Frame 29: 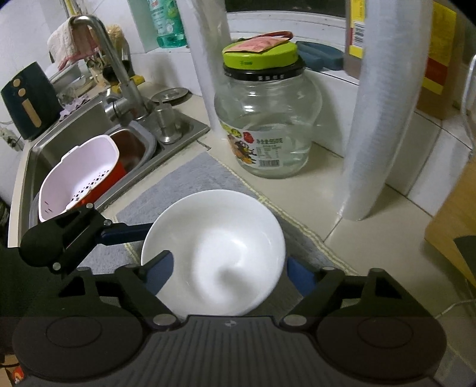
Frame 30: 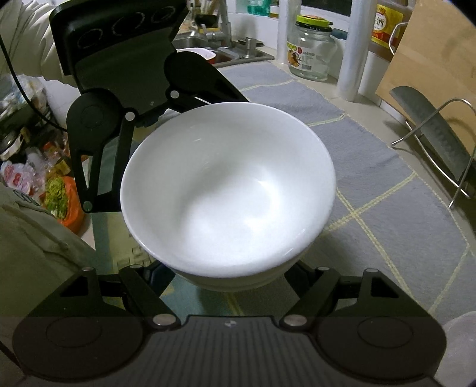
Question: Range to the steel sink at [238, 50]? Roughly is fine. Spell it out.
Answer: Twenty-two inches

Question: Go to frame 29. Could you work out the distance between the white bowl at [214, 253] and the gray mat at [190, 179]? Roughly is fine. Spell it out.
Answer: Five inches

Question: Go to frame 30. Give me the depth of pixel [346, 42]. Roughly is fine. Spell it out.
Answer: Eleven inches

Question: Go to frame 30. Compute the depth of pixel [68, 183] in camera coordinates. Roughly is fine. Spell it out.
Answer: Forty-four inches

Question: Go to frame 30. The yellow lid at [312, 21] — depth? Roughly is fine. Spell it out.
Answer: Twelve inches

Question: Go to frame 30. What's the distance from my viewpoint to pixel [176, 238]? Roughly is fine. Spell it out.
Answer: Five inches

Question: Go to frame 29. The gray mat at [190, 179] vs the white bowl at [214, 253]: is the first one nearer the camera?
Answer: No

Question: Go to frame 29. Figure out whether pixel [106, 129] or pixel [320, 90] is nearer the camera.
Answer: Pixel [320, 90]

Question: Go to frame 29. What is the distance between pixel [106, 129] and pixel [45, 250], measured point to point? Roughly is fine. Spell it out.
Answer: Twenty-eight inches

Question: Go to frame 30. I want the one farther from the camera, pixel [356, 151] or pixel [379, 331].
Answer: Pixel [356, 151]

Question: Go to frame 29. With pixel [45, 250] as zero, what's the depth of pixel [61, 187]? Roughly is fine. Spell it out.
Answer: Ten inches

